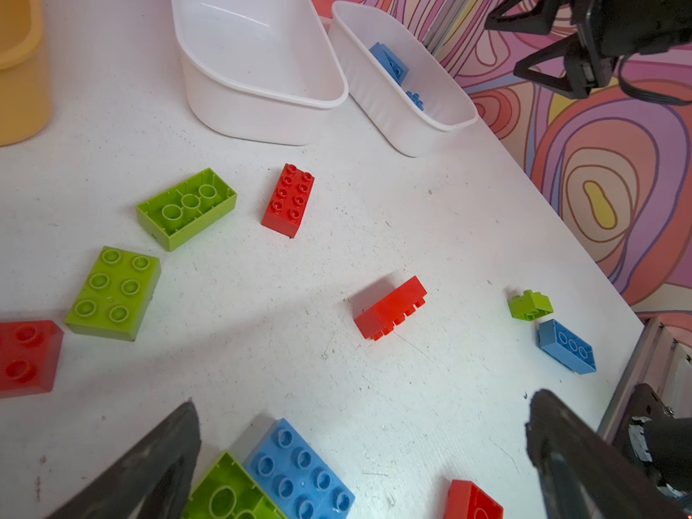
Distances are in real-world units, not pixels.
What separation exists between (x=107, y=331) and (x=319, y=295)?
0.146 meters

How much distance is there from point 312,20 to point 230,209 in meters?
0.272

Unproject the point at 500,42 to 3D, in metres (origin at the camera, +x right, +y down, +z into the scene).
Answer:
(0.334, -0.441, 0.633)

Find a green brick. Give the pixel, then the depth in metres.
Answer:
(228, 494), 0.153 metres

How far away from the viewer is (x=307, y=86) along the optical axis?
0.373m

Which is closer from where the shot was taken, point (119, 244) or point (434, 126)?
point (119, 244)

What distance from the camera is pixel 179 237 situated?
20.7 centimetres

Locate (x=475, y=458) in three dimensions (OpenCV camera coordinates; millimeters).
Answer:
(110, 157, 251)

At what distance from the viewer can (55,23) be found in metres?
0.261

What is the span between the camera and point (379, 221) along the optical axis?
0.333m

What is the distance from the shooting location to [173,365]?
18.4cm

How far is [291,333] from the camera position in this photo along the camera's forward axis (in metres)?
0.228

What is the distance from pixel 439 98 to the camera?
19.09 inches

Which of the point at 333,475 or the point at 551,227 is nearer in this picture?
the point at 333,475

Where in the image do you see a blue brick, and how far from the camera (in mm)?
(299, 467), 170 mm

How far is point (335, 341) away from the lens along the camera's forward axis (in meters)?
0.241

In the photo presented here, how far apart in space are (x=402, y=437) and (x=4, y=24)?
0.455m

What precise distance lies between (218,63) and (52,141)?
0.187 m

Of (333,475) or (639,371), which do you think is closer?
(333,475)
